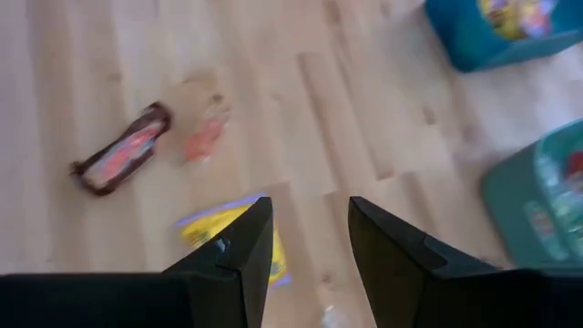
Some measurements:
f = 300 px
1. If the screen darkens row by row starting at the bottom, which of the small pink sweet at [205, 137] or the yellow packet at [209, 227] goes dark first?
a. the yellow packet b. the small pink sweet
a
2. If the photo is revealed on screen with a downward wipe, which of the small pink sweet at [205, 137] or the yellow packet at [209, 227] shows up first?
a. the small pink sweet b. the yellow packet
a
